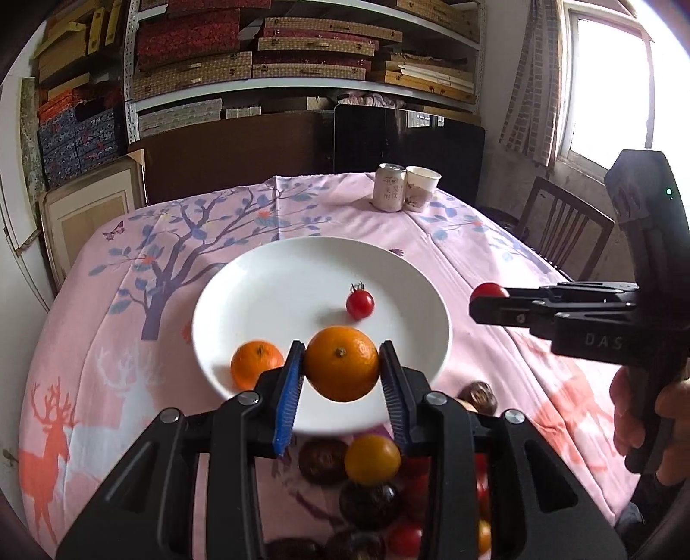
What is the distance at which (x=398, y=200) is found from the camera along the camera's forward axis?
1.669 ft

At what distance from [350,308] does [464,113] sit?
1618 millimetres

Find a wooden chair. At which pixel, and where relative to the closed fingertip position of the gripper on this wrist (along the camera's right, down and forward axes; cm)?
[561, 228], offset (78.0, -23.1, 55.3)

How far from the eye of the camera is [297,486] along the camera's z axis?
15.3 centimetres

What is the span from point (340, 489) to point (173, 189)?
3.968 feet

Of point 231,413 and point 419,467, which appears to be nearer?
point 231,413

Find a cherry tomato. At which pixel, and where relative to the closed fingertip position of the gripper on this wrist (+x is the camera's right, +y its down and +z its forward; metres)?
(359, 303), offset (0.019, -0.014, 0.139)

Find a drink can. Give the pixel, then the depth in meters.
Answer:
[389, 188], 0.488 meters

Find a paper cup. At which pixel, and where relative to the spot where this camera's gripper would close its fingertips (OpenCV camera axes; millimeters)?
(421, 188), offset (161, -226, 362)

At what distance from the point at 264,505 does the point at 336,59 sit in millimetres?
1463

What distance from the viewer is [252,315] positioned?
0.898ft

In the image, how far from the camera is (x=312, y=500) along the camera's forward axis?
0.475 ft

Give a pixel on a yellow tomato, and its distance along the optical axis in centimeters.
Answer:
(372,459), 13.8 centimeters

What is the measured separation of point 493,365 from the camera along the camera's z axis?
0.802ft

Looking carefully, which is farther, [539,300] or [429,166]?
[429,166]

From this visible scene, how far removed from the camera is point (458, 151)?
50.51 inches

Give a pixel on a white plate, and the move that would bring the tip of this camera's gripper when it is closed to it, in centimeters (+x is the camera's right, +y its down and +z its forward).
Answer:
(276, 275), offset (-7.9, -4.5, 18.8)

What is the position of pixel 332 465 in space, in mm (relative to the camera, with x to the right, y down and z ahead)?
(-6, 127, 154)

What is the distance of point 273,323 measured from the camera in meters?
0.270

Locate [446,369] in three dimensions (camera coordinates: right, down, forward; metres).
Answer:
(0.105, 0.086, 0.241)

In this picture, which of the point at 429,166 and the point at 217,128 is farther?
the point at 429,166

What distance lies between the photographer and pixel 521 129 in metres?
1.040

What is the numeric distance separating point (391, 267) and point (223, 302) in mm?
203
